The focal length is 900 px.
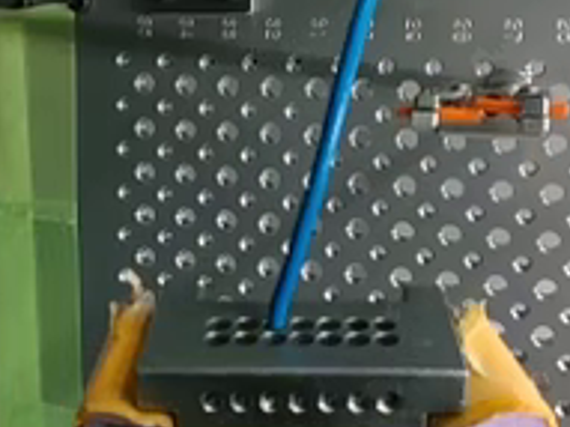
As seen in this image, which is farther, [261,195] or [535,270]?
[261,195]

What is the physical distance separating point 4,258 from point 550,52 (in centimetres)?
27.0

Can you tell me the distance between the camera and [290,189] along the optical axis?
0.40 m

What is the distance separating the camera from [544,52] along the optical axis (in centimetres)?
35.7

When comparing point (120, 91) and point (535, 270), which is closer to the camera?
point (535, 270)

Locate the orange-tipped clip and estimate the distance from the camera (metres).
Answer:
(481, 108), 0.212 metres

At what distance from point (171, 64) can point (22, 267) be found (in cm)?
12.6

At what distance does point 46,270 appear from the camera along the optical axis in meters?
0.43

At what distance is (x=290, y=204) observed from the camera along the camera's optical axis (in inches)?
15.73

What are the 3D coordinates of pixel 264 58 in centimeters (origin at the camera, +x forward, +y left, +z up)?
(38.9, 0.9, 6.7)

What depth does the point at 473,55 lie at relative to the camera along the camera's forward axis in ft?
1.20

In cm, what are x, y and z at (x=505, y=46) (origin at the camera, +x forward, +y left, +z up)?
(36.1, -8.9, 6.7)

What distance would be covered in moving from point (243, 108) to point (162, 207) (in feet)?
0.20

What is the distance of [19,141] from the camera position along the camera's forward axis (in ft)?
1.40

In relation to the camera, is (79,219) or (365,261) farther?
(79,219)

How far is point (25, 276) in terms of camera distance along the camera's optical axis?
437 millimetres

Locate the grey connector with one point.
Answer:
(302, 374)

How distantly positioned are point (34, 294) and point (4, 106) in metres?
0.09

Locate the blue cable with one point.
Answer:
(347,76)

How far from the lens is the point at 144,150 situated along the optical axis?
0.41m
